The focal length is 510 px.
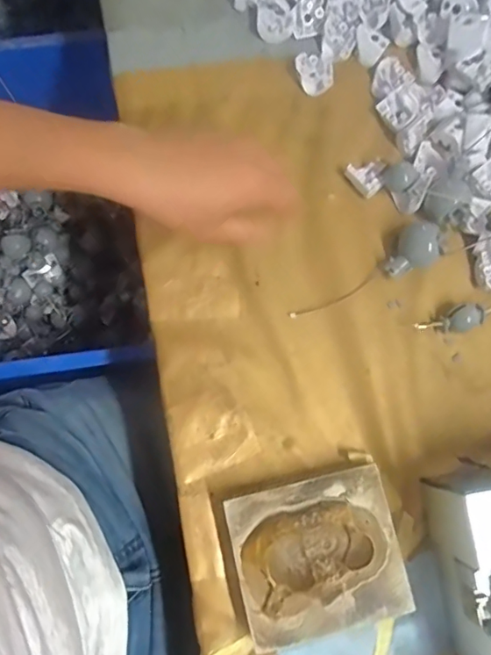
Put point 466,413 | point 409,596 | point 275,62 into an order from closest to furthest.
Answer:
point 409,596
point 466,413
point 275,62

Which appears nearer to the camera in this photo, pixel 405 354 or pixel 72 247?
pixel 405 354

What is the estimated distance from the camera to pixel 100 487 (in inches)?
17.60

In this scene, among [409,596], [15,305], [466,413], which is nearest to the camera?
[409,596]

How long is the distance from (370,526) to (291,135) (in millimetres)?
325

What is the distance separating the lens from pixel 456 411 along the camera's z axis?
406 millimetres

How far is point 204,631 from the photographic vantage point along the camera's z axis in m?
0.369

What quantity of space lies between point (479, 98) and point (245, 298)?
268 mm

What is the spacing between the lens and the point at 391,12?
17.90 inches

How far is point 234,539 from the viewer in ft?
1.175

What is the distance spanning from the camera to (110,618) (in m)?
0.361

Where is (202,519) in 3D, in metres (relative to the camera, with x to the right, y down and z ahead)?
(-0.032, 0.145, 0.382)

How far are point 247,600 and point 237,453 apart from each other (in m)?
0.101

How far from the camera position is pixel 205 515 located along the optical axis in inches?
15.06

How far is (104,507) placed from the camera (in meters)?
0.428

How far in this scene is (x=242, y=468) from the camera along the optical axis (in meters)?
0.391

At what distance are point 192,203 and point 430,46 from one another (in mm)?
303

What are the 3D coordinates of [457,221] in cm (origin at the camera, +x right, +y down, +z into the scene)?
(17.8, -8.9, 42.5)

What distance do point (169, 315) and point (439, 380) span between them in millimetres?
225

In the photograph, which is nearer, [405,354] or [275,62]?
[405,354]

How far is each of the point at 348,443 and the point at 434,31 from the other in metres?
0.373

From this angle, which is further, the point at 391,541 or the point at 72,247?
the point at 72,247

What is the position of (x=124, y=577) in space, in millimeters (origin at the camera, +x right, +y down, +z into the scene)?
(-90, 187, 380)
